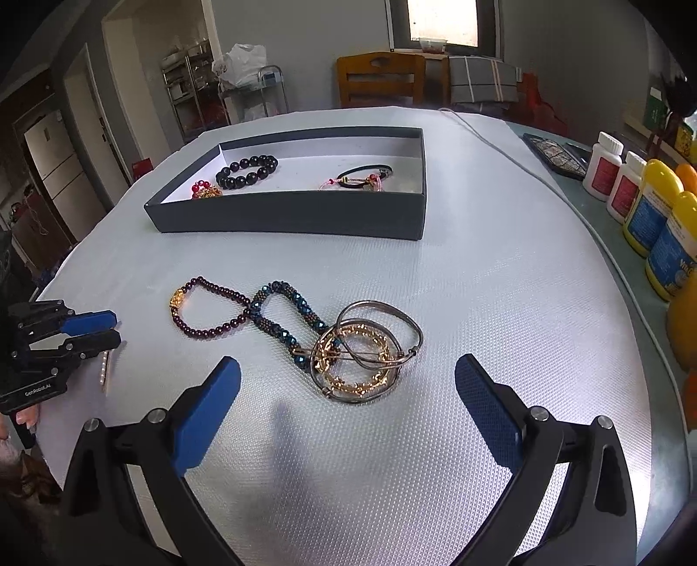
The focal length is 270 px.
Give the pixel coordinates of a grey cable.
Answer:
(501, 148)

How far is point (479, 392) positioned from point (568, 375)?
9.0cm

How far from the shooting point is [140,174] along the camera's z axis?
1.65 m

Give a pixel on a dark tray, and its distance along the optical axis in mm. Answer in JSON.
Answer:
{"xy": [288, 218], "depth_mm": 209}

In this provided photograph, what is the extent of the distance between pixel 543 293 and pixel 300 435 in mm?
180

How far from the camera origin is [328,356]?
135 millimetres

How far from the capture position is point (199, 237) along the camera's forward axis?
240mm

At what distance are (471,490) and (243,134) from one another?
2.161 feet

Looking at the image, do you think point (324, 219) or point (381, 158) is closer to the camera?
point (324, 219)

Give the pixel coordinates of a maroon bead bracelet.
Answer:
(209,311)

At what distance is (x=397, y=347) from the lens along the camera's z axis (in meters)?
0.14

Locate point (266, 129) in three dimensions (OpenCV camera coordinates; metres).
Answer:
(-0.168, -0.334, 0.485)

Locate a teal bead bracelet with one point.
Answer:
(288, 314)

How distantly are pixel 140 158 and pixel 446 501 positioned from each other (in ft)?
8.94

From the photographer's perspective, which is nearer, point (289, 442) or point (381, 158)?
point (289, 442)

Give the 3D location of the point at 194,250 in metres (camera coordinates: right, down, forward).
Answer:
(-0.145, -0.034, 0.227)

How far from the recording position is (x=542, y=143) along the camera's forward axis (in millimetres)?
328

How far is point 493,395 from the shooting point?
75 mm

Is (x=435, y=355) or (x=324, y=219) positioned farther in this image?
(x=324, y=219)

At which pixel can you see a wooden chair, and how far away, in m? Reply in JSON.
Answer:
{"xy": [381, 79], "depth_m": 0.954}

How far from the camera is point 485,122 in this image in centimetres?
41.8

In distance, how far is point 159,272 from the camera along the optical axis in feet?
0.70

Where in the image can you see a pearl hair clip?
(105, 370)
